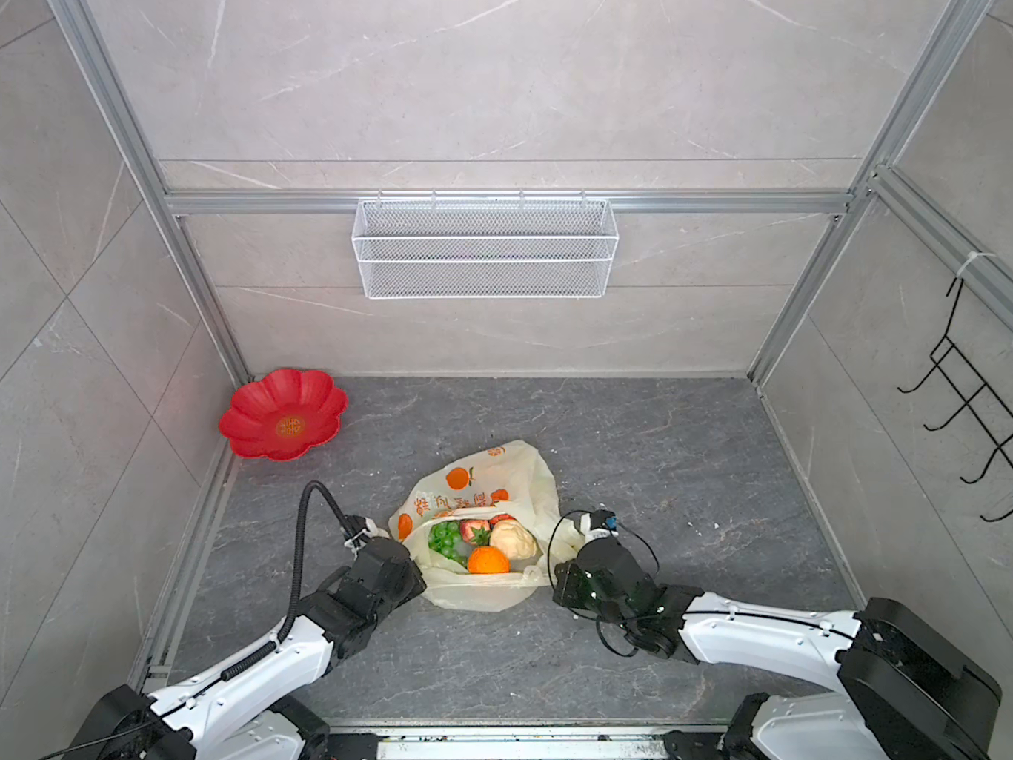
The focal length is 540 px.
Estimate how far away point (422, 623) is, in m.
0.882
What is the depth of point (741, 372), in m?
1.271
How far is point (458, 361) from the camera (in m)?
1.249
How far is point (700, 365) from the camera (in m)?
1.254
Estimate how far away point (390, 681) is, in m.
0.822
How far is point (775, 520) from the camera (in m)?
1.003
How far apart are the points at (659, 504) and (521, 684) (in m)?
0.420
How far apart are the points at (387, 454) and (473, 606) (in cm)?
37.3
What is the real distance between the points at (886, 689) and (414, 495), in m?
0.664
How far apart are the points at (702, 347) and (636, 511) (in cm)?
43.4
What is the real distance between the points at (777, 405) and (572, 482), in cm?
55.0
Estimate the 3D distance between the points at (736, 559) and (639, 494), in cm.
19.7
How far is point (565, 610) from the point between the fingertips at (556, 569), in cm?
7.4
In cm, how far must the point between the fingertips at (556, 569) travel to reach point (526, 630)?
10.9
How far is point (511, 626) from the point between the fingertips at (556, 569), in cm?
11.8
